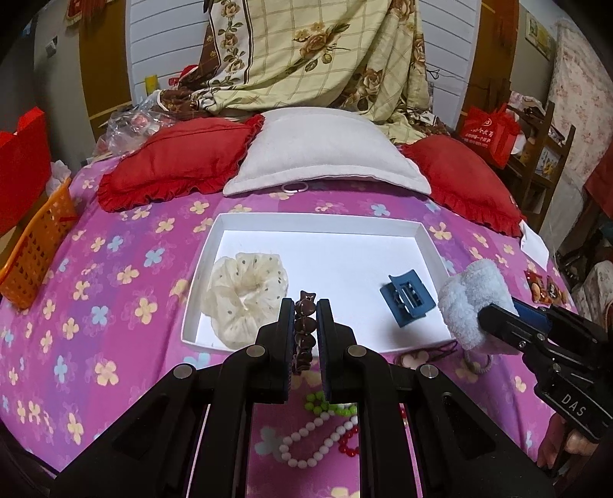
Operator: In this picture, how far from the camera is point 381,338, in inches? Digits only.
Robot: 10.2
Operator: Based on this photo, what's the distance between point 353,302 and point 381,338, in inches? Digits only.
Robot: 2.3
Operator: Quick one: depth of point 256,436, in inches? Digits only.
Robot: 7.0
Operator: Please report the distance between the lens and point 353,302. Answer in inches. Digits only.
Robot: 11.5
